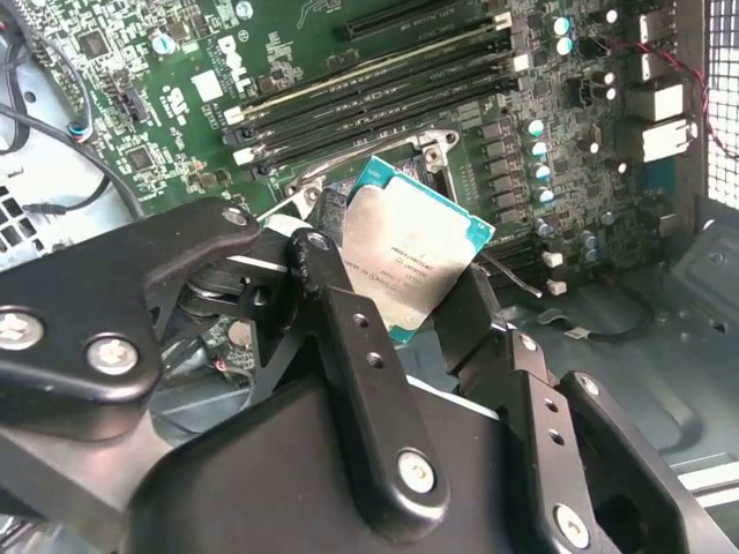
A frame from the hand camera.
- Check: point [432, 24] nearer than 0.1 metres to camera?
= no
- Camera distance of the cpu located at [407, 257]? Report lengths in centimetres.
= 13.9
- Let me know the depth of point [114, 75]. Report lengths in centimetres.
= 23.5
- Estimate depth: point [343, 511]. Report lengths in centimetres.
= 6.1
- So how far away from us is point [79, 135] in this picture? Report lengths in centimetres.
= 23.1
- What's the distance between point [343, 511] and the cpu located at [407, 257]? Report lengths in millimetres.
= 88
